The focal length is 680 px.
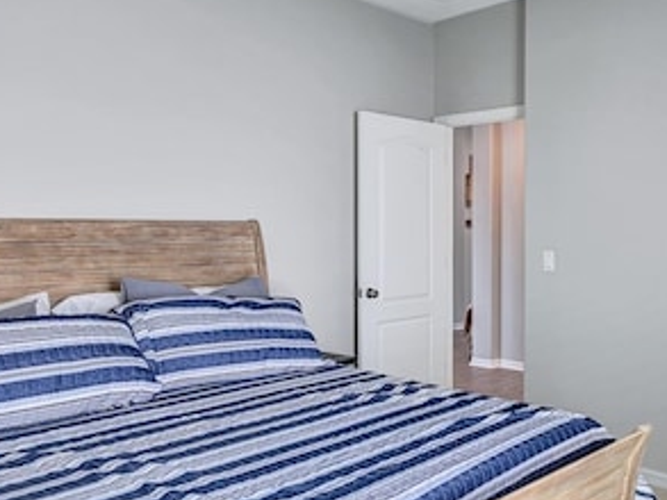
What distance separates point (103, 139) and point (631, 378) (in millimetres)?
2671

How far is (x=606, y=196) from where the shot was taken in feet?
10.7

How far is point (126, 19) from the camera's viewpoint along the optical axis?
324 centimetres

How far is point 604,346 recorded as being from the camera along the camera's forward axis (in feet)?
10.9

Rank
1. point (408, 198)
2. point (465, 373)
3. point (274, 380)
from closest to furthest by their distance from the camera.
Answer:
point (274, 380) < point (408, 198) < point (465, 373)

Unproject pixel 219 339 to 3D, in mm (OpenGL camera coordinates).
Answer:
(-411, -346, -2811)

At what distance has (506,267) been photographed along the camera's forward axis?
5921 millimetres

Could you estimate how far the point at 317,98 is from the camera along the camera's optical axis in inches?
154

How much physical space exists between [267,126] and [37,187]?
3.70 ft

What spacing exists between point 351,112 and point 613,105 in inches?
60.1

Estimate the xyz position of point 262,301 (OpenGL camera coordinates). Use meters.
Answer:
(-0.28, -0.22, -3.10)

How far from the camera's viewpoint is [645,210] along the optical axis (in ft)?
10.2

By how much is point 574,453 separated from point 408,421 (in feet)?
1.64

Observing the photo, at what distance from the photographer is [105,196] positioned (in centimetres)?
322

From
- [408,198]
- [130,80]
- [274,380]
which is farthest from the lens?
[408,198]

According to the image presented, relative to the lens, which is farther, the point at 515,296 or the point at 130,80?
the point at 515,296

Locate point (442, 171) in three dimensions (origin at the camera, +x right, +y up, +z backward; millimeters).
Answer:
(720, 508, -4361)

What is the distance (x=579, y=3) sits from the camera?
11.0 feet

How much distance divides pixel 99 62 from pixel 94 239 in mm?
758

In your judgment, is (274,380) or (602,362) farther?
(602,362)

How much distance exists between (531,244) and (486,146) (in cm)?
257

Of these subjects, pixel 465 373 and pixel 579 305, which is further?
pixel 465 373

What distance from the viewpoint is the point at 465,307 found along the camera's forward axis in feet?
24.9
